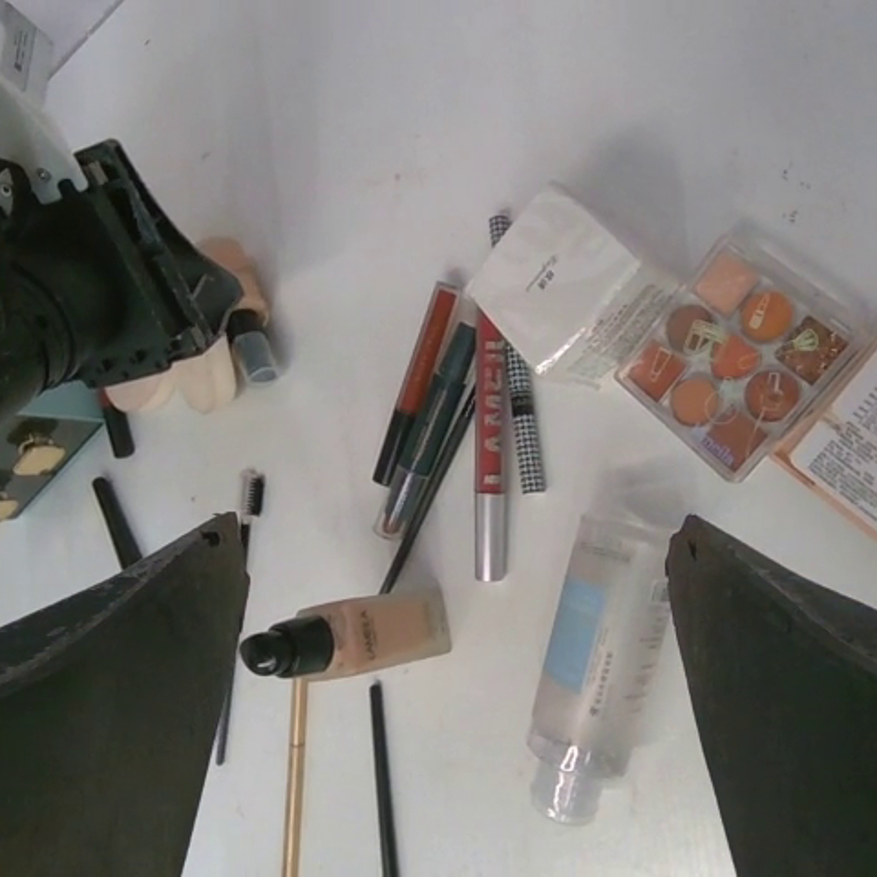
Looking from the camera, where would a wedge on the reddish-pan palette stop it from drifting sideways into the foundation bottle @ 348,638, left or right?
left

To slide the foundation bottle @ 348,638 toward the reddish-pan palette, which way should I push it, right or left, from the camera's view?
right

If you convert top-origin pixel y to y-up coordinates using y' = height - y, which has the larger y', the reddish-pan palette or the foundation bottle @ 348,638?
the reddish-pan palette

